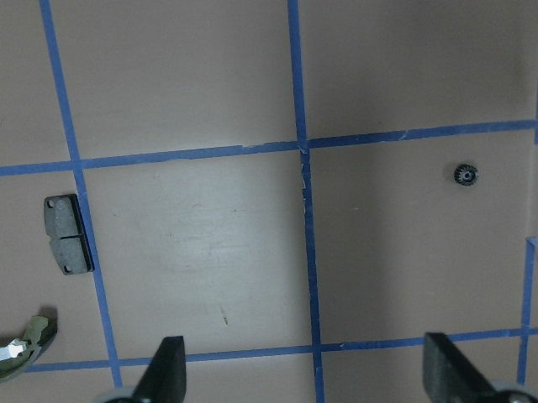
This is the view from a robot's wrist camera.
claw alignment to the small black toothed bearing gear seen at [466, 174]: Right 7.5in; up 2.4in
measured depth of the small black toothed bearing gear seen at [466, 174]: 16.0in
